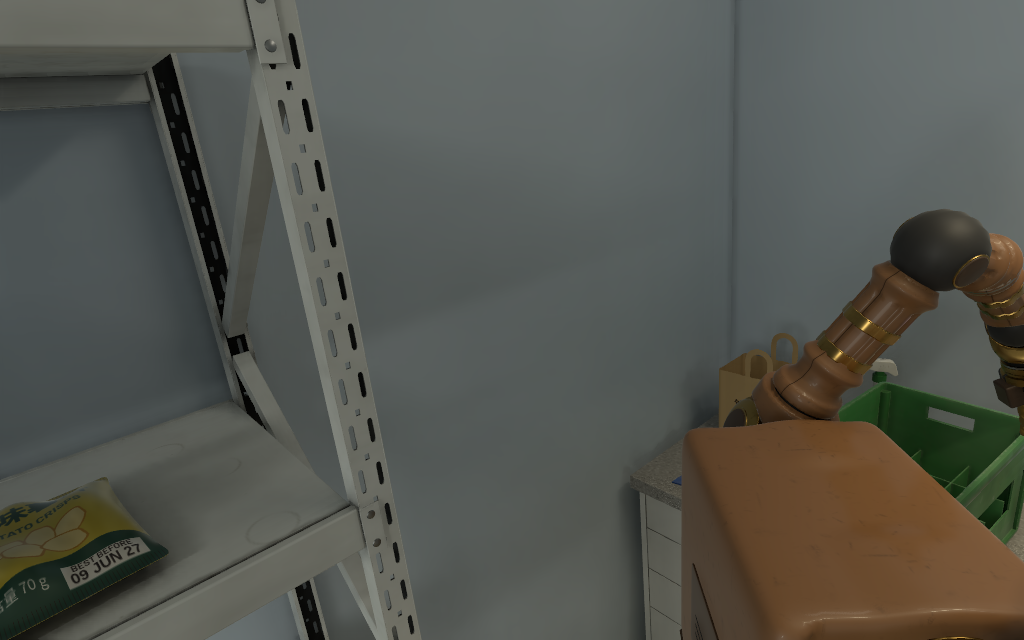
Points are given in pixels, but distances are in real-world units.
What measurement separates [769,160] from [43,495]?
1.786 metres

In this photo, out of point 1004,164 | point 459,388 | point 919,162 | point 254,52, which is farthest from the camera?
point 919,162

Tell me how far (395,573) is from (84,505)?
0.308m

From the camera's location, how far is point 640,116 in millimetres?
1468

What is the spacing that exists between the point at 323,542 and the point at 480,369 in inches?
27.79

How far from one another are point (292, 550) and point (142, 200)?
0.548m

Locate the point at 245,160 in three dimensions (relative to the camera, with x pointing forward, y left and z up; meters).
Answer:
(0.575, 0.263, 0.157)

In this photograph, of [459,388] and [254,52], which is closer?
[254,52]

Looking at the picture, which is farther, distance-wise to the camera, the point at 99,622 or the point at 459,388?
the point at 459,388

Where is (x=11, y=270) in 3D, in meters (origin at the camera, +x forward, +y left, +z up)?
(0.725, 0.622, 0.062)

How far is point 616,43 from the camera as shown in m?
1.367

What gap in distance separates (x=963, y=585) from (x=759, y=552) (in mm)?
147

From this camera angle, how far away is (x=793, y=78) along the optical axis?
159.6cm

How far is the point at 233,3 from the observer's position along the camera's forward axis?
0.443 metres

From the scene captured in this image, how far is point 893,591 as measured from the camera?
460 millimetres

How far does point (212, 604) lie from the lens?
1.673 feet

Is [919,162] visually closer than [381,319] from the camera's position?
No

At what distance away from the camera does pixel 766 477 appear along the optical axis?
619 mm

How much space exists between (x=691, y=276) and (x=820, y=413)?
3.438 feet

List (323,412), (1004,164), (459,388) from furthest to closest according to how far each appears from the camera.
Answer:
(1004,164)
(459,388)
(323,412)

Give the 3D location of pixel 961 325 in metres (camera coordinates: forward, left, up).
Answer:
(1.466, -1.129, -0.014)

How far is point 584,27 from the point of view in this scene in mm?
1291

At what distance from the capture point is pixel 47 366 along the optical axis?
2.510 ft
